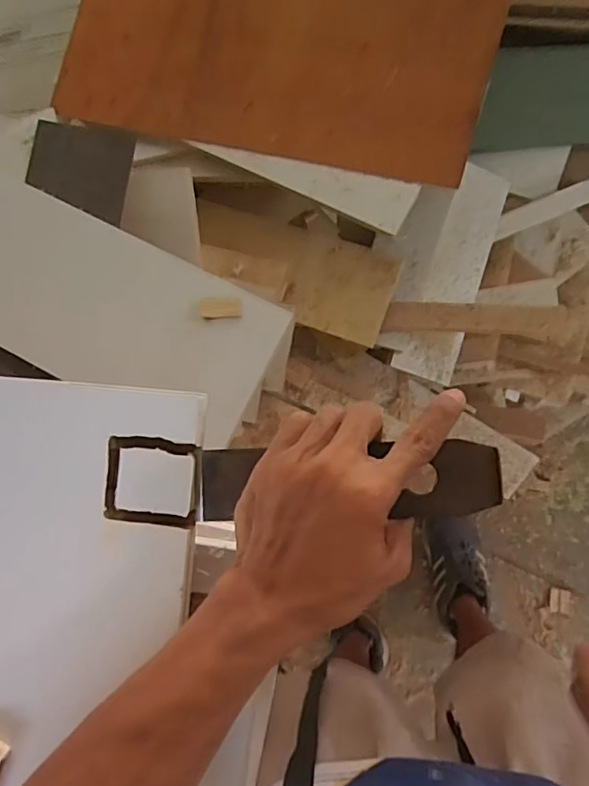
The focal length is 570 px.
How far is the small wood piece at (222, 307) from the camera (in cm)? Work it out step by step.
Edge pixels: (197, 309), (242, 309)
Real span ≈ 5.1 cm
Span in pixels = 242 − 197 = 45 px
Distance from the camera = focal length × real span ÷ span in pixels = 570 × 5.1 ÷ 45 = 64.6 cm
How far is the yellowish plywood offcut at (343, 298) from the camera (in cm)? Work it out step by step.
Edge pixels: (290, 271), (389, 305)
Real span ≈ 15.8 cm
Span in pixels = √((389 − 290)² + (305 − 271)²) = 105 px
Distance from the camera = focal length × real span ÷ span in pixels = 570 × 15.8 ÷ 105 = 85.8 cm
